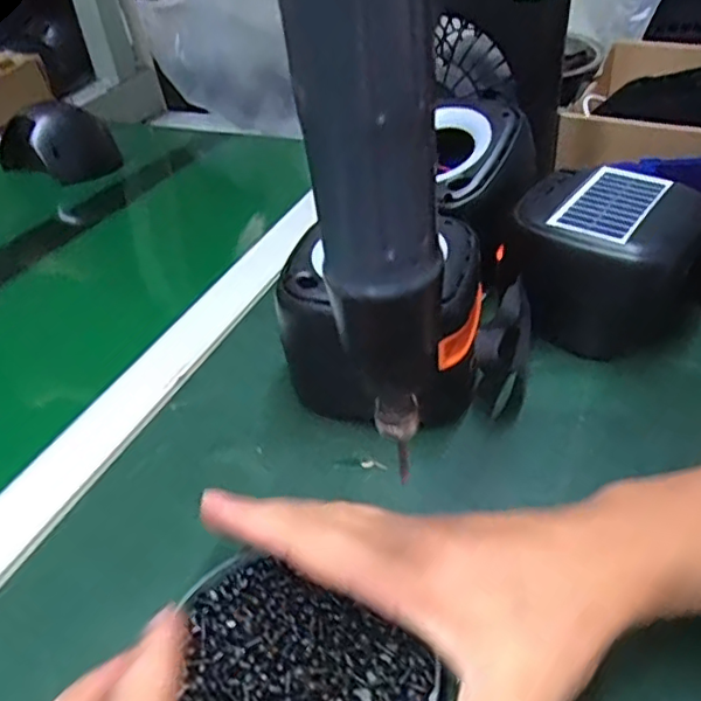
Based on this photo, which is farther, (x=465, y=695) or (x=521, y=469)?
(x=521, y=469)

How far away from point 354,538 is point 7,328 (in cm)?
102.3

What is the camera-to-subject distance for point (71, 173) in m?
0.710

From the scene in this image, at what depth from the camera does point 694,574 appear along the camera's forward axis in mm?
247

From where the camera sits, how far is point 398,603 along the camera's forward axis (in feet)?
0.816

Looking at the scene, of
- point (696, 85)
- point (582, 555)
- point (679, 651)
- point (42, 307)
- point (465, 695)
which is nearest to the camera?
point (465, 695)

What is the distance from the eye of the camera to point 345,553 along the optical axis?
0.260 meters

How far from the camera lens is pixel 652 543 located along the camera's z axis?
0.832 ft

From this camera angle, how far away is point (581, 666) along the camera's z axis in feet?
0.762

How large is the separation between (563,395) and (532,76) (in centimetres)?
24.4

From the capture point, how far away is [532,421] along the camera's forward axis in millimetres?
394

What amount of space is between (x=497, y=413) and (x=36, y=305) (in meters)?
0.943

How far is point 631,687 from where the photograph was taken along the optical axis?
27.0 cm

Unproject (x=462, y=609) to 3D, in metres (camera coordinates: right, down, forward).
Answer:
(0.039, 0.091, 0.243)

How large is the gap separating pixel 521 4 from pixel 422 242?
0.361 m

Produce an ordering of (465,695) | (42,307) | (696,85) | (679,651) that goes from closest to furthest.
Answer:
(465,695), (679,651), (696,85), (42,307)

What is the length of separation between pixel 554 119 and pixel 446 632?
42.3 centimetres

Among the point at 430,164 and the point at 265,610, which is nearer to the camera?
the point at 430,164

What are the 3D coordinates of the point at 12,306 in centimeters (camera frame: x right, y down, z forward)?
(-53.3, -6.9, 111.1)

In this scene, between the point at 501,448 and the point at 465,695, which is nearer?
the point at 465,695

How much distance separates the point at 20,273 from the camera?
1090mm

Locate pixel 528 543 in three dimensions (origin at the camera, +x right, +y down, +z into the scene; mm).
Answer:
(67, 73, 259)

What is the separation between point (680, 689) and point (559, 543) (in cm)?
8.1
